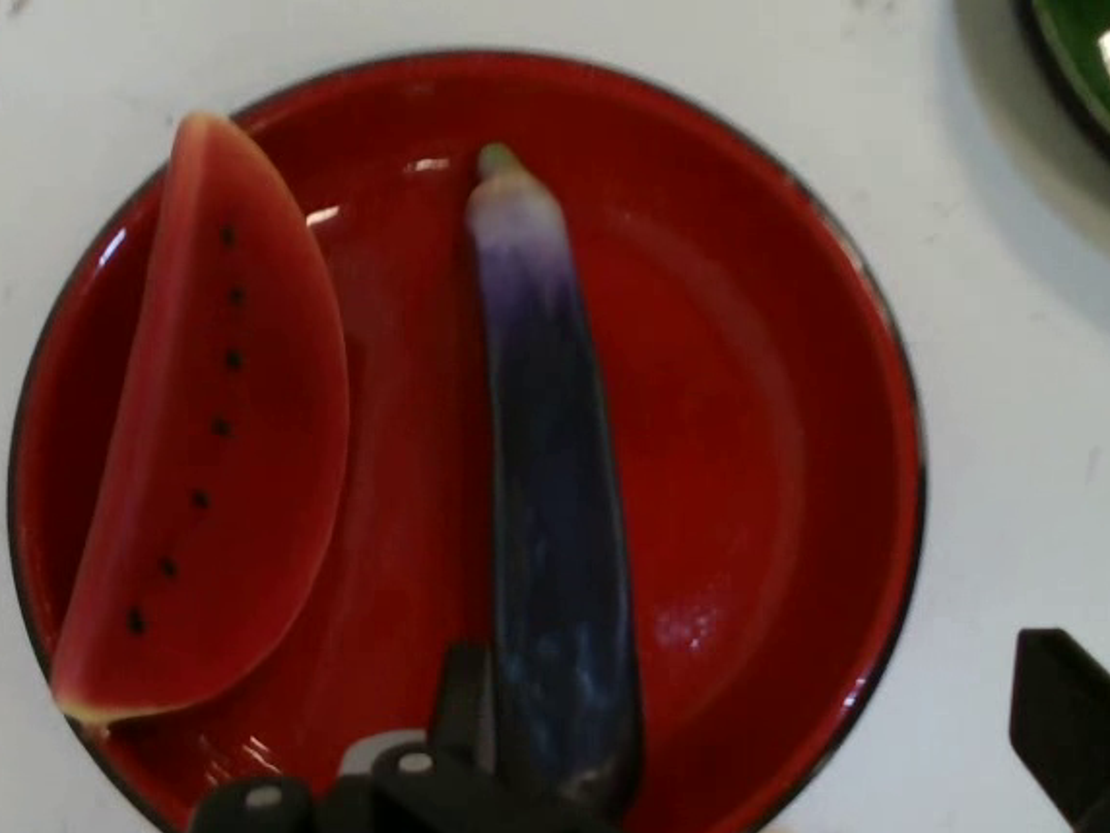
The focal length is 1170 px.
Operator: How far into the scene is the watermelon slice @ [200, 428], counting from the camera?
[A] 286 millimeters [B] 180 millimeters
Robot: A
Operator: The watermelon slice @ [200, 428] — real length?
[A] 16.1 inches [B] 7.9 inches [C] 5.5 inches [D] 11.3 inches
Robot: C
